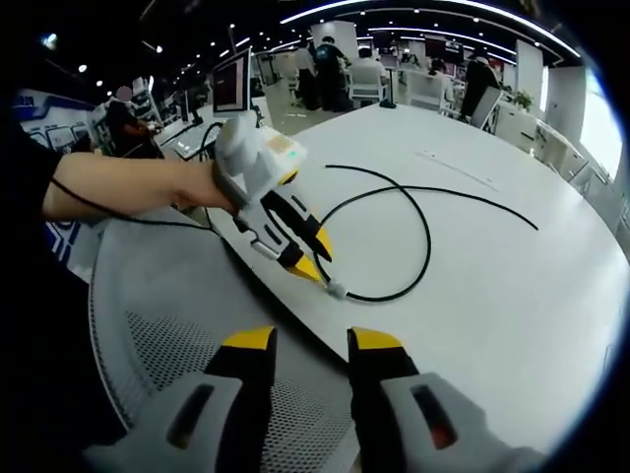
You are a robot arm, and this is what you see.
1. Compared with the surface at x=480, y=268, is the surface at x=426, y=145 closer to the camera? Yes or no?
no
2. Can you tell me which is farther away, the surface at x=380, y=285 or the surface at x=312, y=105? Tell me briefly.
The surface at x=312, y=105 is deeper.
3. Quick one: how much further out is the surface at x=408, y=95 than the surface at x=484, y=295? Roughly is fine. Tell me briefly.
161 centimeters more distance.
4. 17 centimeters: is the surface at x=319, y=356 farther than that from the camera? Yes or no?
yes
